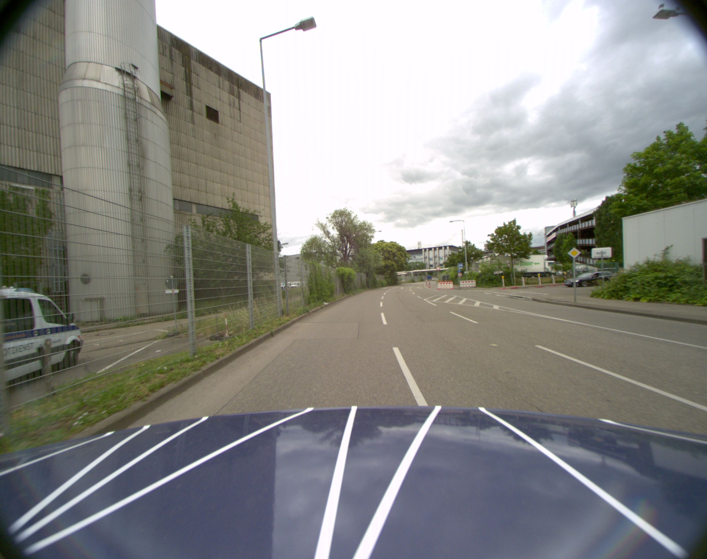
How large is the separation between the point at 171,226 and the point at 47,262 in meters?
9.86

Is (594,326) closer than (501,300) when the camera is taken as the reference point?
Yes

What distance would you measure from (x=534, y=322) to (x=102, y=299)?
80.1ft

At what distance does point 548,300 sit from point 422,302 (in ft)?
24.6

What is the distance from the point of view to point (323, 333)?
7.98 meters

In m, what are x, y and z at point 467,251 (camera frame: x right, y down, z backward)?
(19.97, -5.39, -43.87)

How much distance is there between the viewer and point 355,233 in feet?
142

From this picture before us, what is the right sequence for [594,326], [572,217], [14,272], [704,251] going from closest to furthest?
1. [594,326]
2. [704,251]
3. [14,272]
4. [572,217]

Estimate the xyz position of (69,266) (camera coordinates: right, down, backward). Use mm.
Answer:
(-19415, -1058, -16897)

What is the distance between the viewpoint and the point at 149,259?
18.1 meters

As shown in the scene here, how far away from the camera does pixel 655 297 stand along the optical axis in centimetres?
1163

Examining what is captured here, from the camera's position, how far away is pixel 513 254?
113 ft

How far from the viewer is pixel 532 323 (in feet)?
28.2

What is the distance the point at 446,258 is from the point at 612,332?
187 ft

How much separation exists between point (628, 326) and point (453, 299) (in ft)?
33.2

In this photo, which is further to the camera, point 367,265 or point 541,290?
point 367,265

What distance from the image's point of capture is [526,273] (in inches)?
1264

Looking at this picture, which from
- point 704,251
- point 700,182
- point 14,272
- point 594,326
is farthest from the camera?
point 14,272

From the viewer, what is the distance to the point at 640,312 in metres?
9.84

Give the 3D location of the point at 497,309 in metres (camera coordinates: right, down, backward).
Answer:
(7.12, 1.34, -12.37)

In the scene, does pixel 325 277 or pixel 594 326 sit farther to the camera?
pixel 325 277

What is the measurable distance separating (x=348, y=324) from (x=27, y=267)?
26.6 meters

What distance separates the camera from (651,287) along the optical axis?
39.3 feet
